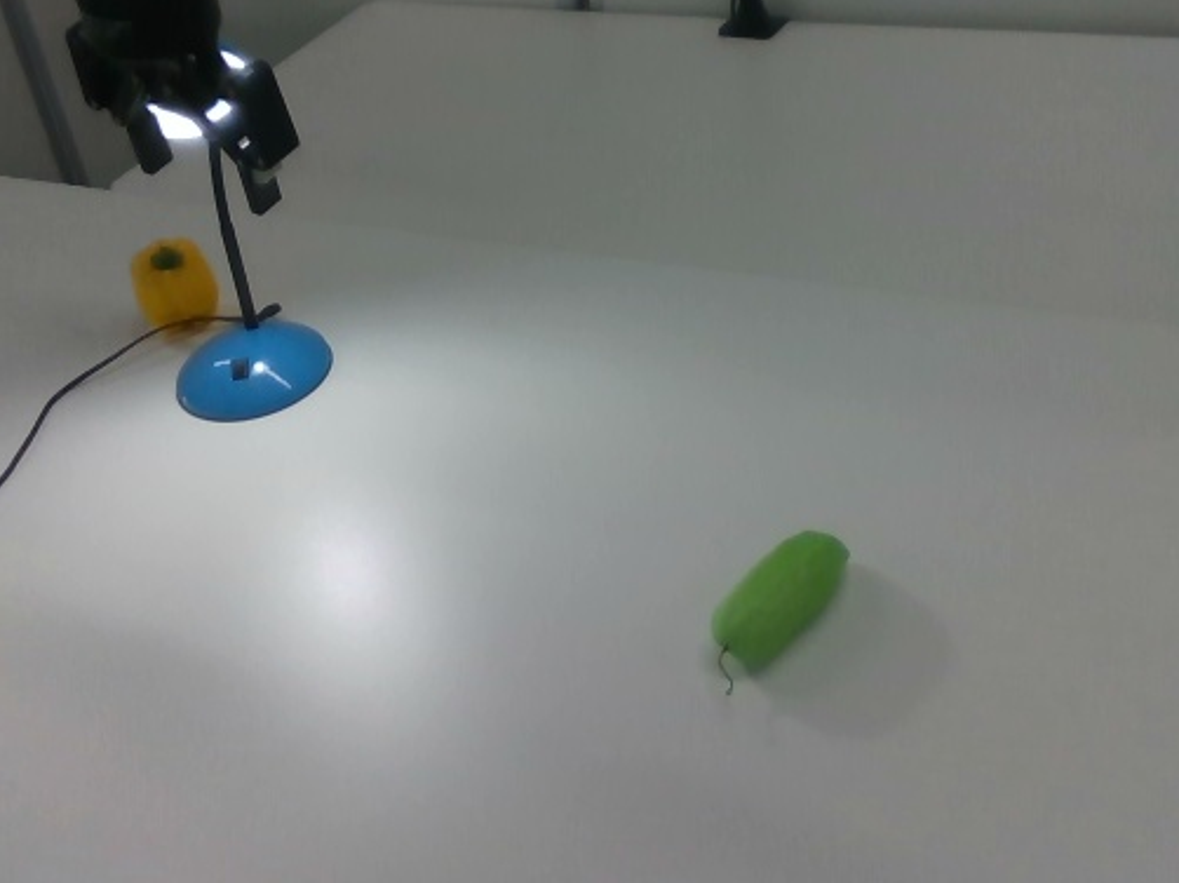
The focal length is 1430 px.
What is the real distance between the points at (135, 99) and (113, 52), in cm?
6.0
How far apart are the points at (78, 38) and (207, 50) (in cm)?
9.8
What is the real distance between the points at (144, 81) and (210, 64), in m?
0.049
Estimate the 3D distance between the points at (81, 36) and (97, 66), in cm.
2.3
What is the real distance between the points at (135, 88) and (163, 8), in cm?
7.8
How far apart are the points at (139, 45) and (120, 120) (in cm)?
11.0
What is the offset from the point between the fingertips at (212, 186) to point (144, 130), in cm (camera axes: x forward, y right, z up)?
-0.4, -4.2, 3.5
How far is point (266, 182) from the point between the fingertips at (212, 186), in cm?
6.1
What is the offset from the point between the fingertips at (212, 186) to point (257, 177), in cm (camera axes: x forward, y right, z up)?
-4.7, 3.9, 0.1
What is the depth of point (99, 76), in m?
0.874
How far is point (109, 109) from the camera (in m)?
0.895
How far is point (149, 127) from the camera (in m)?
0.901
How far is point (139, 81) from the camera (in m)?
0.834
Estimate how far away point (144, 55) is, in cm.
79.2
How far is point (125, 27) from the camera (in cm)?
78.0
